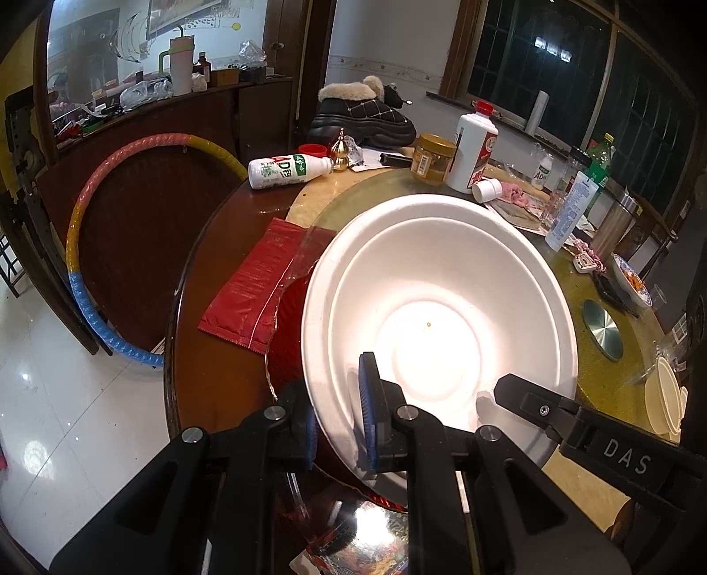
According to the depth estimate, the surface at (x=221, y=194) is 106 centimetres from the camera.
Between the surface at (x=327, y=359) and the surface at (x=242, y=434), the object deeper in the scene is the surface at (x=327, y=359).
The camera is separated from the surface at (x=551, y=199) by 43 centimetres.
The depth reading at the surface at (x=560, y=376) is 11 centimetres.
